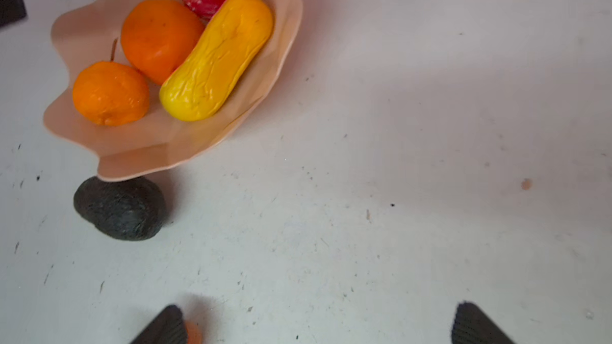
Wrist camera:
Would pulling the smaller orange located at [110, 91] to the right bring it closer to the centre of the photo?
Answer: yes
Coming at the dark avocado from the side nearest the gripper: is that from the left or right in the image?
Answer: right
